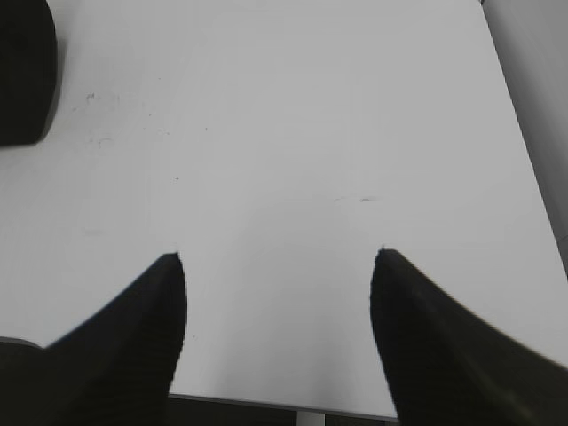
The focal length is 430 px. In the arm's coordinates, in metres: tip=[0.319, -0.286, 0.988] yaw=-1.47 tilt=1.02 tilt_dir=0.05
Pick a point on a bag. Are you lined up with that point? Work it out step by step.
Bag: at (21, 71)
Spot straight below the gripper: (247, 406)
Offset right in the image ≈ -0.190 m
Offset up in the image ≈ 0.235 m
Image right, in the arm's axes = (cos(yaw), sin(yaw)) = (cos(-1.47), sin(-1.47)) = (0.101, -0.995)
Image up, in the arm's axes = (-sin(yaw), cos(yaw)) = (0.995, 0.101)
Move = offset right · image right + offset up · image up = -0.190 · (0.101, -0.995) + 0.235 · (0.995, 0.101) = (0.215, 0.213) m
Goal = tip + move = (0.319, -0.286) + (0.215, 0.213) = (0.534, -0.073) m
Length of the move = √(0.215² + 0.213²) = 0.303 m
Lined up (within 0.02 m)? 0.303 ≥ 0.02, so no
